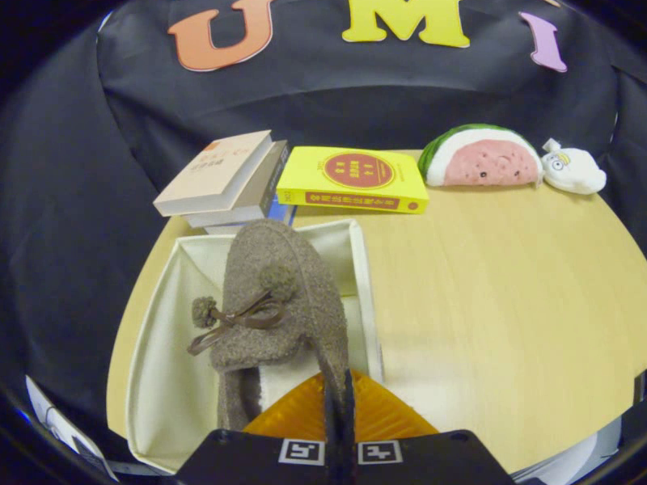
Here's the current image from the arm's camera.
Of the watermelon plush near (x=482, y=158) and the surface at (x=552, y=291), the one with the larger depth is the watermelon plush near (x=482, y=158).
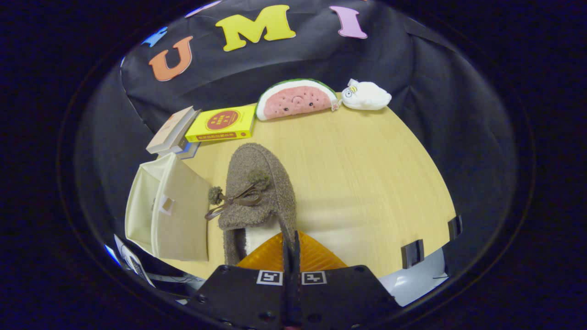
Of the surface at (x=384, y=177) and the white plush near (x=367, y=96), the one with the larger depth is the white plush near (x=367, y=96).
